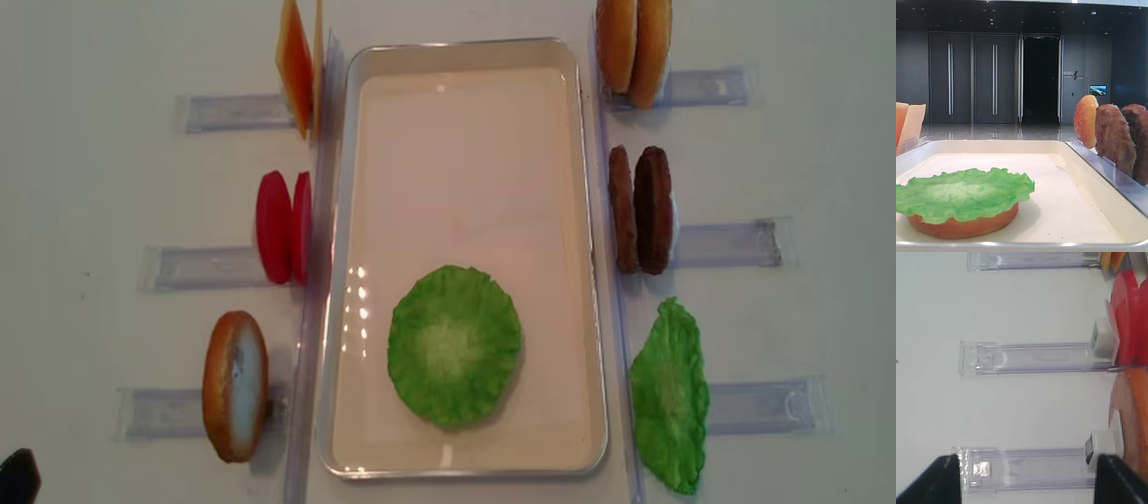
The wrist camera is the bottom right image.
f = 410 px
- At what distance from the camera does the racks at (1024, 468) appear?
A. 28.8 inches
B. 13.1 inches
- B.
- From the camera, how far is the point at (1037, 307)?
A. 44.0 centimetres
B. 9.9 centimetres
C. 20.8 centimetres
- A.
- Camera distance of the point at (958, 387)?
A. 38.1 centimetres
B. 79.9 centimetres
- A.
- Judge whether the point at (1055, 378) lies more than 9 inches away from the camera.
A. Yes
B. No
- A.
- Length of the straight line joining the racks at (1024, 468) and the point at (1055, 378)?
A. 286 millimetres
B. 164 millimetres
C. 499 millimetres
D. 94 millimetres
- D.
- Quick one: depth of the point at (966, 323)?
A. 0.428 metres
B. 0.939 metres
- A.
